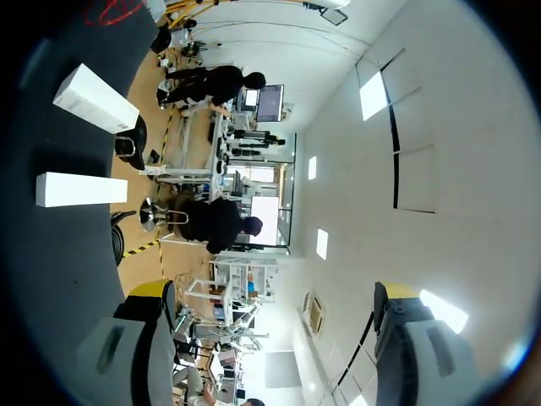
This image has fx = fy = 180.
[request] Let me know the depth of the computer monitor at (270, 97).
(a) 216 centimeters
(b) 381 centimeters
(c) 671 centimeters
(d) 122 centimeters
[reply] a
